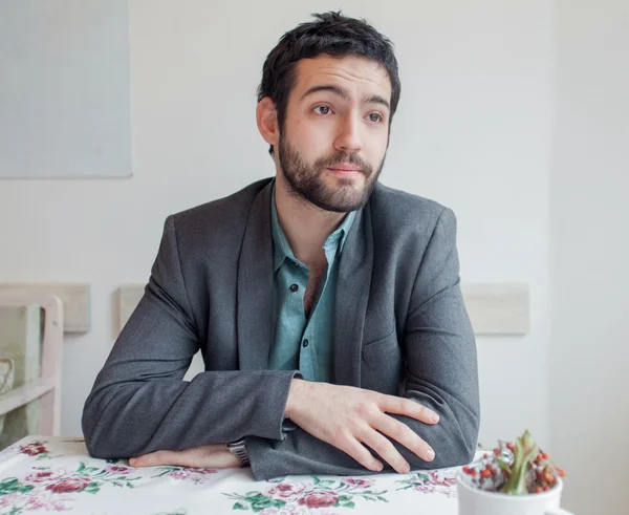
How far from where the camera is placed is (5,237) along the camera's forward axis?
220 centimetres

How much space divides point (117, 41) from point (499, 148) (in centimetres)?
124

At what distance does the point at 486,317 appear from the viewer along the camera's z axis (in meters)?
2.06

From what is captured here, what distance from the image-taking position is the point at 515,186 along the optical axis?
2.04 metres

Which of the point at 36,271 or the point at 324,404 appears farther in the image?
the point at 36,271

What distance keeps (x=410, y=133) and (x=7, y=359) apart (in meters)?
1.45

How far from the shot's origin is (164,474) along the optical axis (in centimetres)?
108

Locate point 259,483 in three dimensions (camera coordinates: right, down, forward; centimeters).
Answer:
(-9, 35, 103)

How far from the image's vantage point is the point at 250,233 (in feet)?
4.78

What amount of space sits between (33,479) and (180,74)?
1.38 metres

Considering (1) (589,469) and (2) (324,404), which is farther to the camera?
(1) (589,469)

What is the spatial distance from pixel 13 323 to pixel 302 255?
1104mm

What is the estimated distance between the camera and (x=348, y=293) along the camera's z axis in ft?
4.46

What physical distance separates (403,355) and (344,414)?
0.31 metres

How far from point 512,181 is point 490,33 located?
0.46 meters

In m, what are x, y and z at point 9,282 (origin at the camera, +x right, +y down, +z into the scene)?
(-1.01, 0.08, 2.20)

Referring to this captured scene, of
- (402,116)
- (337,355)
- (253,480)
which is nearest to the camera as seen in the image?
(253,480)

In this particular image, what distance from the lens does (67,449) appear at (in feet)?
4.01

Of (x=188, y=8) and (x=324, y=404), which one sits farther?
(x=188, y=8)

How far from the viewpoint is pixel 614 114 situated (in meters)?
1.99

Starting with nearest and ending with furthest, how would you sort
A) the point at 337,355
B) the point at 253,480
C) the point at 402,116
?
the point at 253,480
the point at 337,355
the point at 402,116

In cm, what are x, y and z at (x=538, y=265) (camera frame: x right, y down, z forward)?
(69, 3, 206)

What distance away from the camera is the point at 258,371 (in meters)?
1.17
